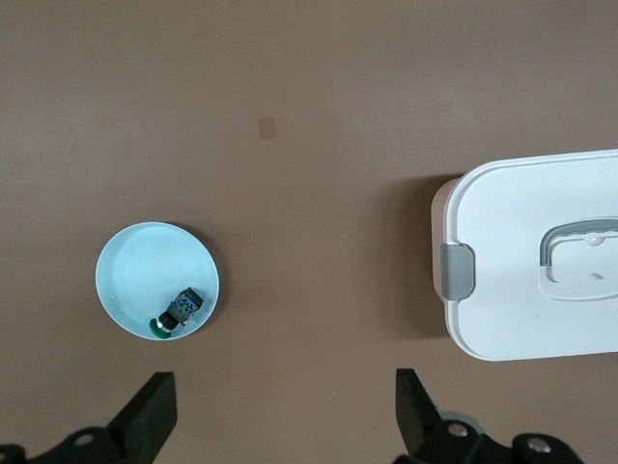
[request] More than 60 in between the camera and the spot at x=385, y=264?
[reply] nope
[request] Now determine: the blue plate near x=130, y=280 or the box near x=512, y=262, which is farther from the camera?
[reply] the blue plate
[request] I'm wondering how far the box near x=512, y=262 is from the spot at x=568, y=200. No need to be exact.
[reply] 4 in
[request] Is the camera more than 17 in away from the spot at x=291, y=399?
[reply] yep
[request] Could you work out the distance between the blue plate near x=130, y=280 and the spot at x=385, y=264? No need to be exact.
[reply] 16 in
